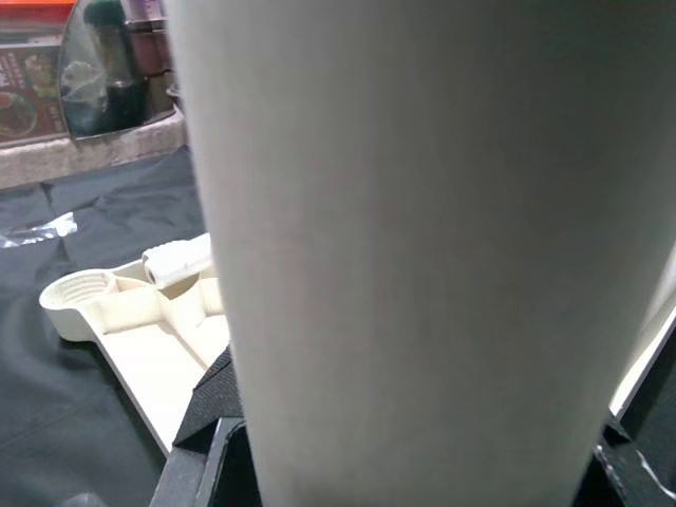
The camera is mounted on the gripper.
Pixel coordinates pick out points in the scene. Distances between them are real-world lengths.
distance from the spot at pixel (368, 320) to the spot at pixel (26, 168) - 110 cm
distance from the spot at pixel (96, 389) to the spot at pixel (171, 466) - 28 cm
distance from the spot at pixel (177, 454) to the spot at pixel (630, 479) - 7 cm
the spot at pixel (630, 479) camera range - 6 cm
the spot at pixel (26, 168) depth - 90 cm
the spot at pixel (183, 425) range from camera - 7 cm
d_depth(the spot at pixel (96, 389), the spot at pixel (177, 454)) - 23 cm
